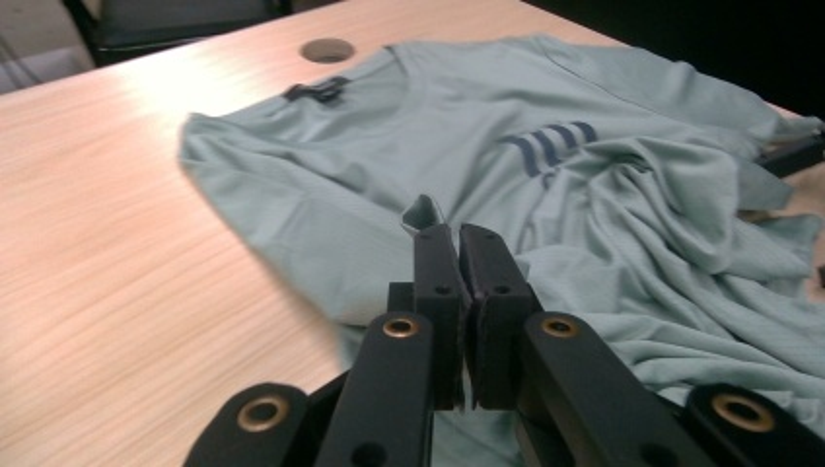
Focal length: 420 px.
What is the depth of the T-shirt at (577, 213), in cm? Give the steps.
Physical size ≈ 37.5 cm
Endpoints: (184, 142), (810, 256)
Size in the image = √((810 - 184)² + (256 - 142)²) = 636 px
Distance = focal length × physical size / size in the image = 420 × 37.5 / 636 = 24.8 cm
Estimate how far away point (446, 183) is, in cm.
25.2
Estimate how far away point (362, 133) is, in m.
0.301
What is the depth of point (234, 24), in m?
0.946
